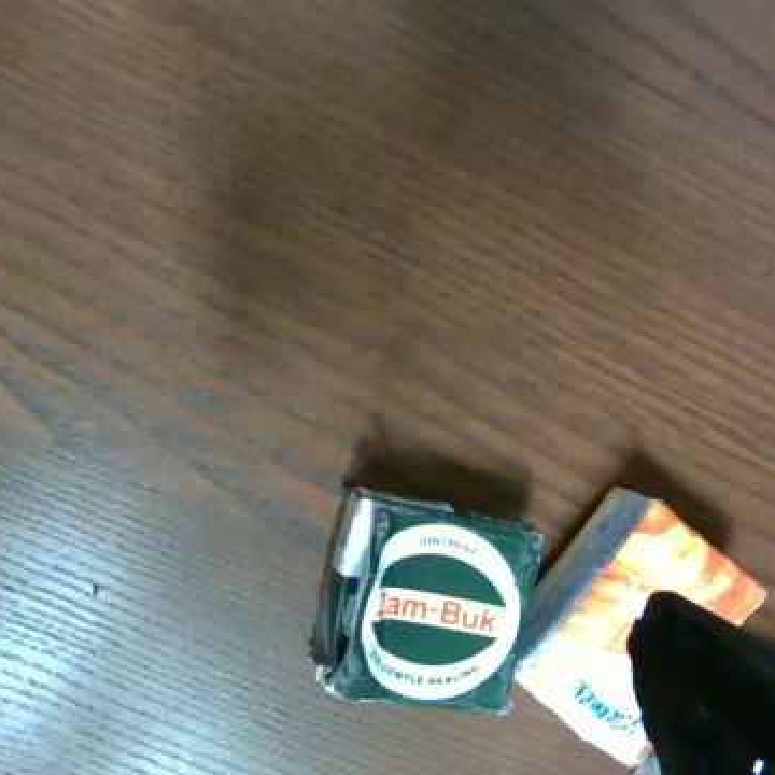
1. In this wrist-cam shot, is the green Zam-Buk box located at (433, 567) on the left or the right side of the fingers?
Right.
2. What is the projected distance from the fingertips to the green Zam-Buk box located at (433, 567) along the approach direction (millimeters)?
98mm.
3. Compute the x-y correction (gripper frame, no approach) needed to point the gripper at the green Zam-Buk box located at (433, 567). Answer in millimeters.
46mm to the right and 71mm down.
